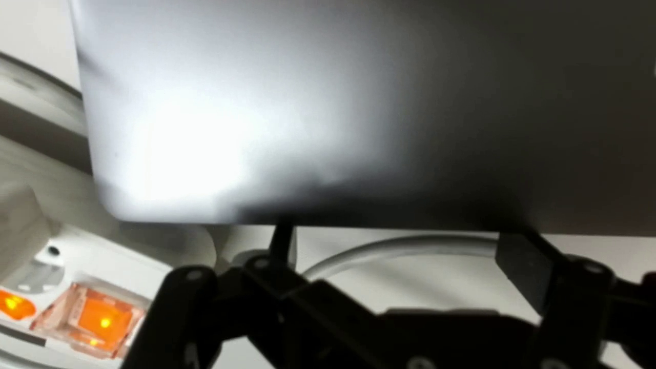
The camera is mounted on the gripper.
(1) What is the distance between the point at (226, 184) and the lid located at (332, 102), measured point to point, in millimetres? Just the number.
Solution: 49
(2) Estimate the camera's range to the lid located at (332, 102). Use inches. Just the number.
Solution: 4.9
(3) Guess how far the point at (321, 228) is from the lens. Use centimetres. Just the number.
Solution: 20.4
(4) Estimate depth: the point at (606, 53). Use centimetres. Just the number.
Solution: 11.4
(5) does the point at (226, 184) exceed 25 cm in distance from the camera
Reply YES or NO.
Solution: NO
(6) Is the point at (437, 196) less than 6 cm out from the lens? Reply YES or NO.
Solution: NO
